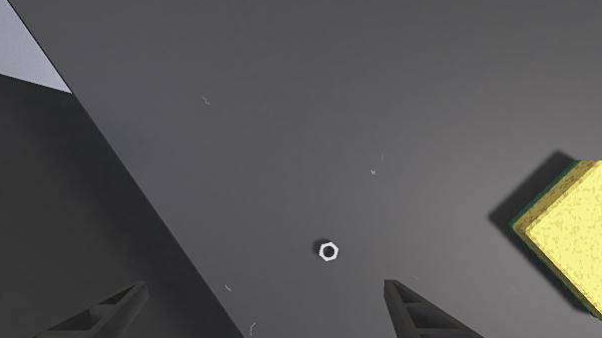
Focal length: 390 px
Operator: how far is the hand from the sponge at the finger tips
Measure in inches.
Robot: around 9.6in
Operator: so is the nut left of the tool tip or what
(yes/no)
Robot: no
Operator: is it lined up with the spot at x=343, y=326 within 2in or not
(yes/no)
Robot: no
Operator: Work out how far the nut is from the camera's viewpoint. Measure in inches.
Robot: around 11.2in
